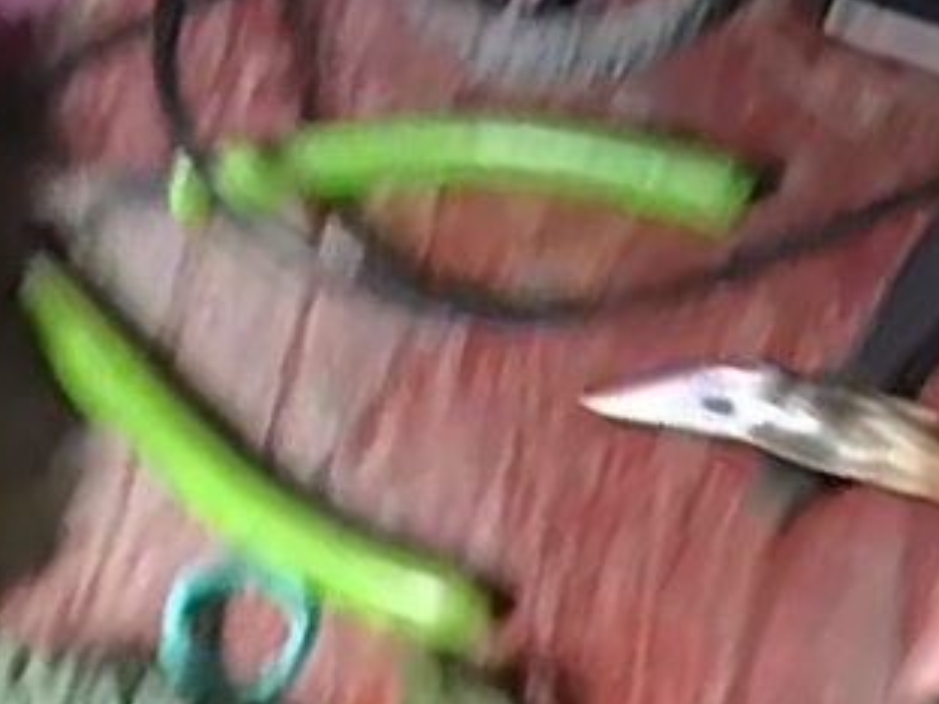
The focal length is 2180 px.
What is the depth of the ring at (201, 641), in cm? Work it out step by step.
Endpoints: (164, 603), (303, 664)
True size ≈ 2.3 cm
Size in the image = √((303 - 164)² + (664 - 603)²) = 152 px
Distance from the camera = focal length · true size / size in the image = 2180 · 2.3 / 152 = 33.0 cm
